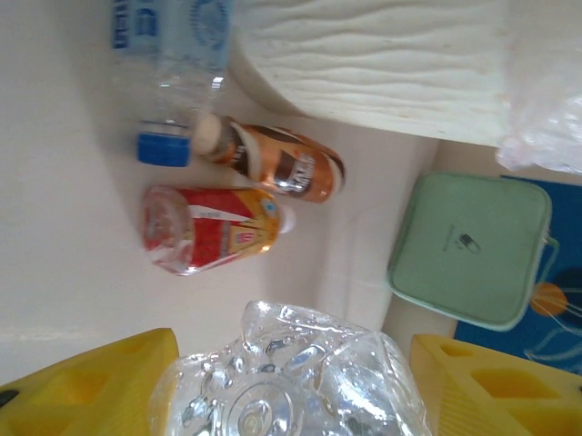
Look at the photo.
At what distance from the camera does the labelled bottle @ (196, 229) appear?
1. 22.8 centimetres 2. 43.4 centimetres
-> 1
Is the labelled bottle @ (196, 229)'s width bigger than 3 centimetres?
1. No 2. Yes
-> 2
